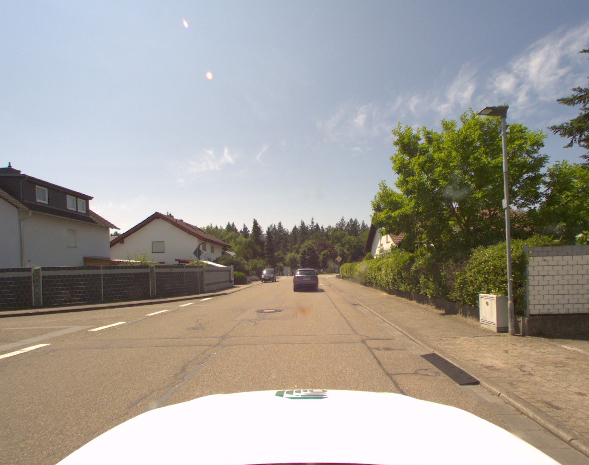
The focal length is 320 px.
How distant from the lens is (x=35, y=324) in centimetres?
907

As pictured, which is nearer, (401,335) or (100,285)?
(401,335)

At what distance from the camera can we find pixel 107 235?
28.8 m

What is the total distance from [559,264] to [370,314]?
527 centimetres

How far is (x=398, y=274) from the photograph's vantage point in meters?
14.8

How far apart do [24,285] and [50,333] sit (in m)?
9.84

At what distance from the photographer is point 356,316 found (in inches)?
395

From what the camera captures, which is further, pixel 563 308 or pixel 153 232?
pixel 153 232

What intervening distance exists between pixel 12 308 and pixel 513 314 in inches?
739

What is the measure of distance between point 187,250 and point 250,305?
2542 cm

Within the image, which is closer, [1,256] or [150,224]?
[1,256]

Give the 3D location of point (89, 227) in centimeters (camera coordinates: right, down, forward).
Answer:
(-1673, -31, 2652)

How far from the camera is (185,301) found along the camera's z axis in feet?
53.9

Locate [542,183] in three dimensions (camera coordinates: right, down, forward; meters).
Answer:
(9.02, -1.69, 11.81)

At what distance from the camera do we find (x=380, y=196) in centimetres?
1193

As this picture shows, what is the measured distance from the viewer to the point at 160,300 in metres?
16.6

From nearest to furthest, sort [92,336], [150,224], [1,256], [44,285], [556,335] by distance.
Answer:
[556,335]
[92,336]
[44,285]
[1,256]
[150,224]

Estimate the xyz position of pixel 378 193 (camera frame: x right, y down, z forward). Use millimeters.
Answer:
(3075, -1365, 11818)

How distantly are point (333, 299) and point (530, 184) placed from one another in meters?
9.22

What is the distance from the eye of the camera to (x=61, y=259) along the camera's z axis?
2314cm

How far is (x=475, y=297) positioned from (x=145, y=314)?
10.2 m

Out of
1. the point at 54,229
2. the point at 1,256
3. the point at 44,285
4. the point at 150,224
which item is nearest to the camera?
the point at 44,285

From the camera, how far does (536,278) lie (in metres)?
6.62
